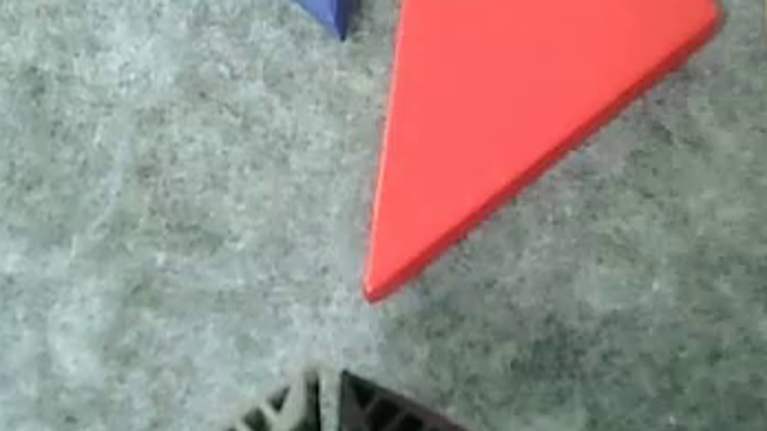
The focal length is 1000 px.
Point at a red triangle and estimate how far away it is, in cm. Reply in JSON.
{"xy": [547, 12], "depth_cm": 15.3}
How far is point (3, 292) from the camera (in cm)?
16.7
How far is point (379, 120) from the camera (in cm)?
16.3
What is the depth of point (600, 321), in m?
0.149
